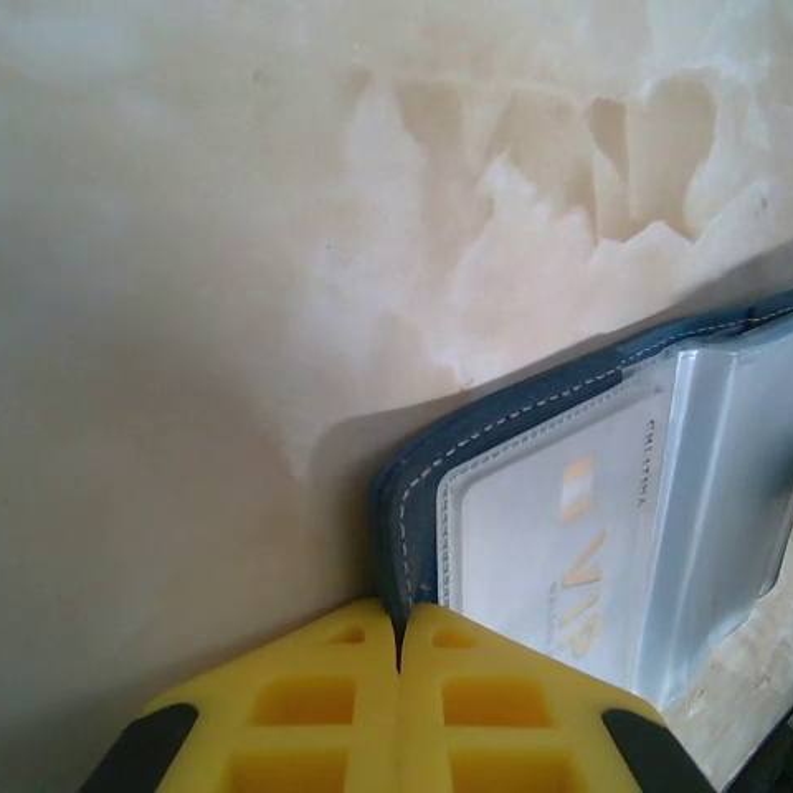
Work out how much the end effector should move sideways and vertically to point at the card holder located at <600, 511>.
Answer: right 36 mm, up 4 mm
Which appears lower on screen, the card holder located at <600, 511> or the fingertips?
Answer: the fingertips
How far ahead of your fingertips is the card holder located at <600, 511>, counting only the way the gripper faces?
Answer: 26 mm
